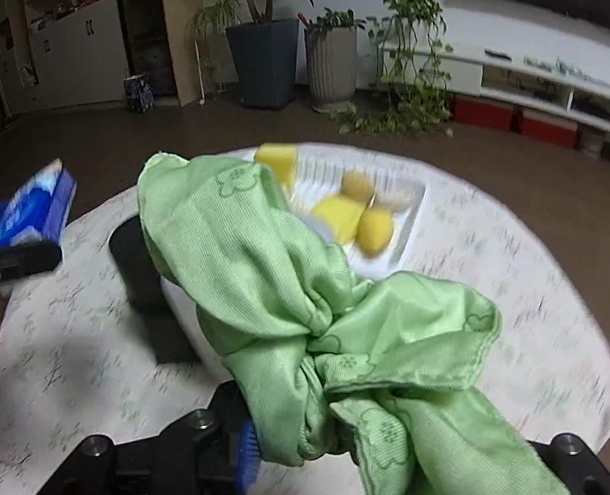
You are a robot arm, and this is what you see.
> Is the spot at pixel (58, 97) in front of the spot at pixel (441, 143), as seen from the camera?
Nope.
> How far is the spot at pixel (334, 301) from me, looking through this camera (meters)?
0.09
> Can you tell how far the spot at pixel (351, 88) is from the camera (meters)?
1.89
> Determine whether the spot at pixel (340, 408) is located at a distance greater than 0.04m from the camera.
Yep.
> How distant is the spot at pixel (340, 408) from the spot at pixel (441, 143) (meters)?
1.78
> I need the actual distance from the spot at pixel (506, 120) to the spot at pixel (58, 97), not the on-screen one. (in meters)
3.91
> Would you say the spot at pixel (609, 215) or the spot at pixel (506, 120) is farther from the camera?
spot at pixel (506, 120)
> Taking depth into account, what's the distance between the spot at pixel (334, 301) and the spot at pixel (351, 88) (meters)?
2.03
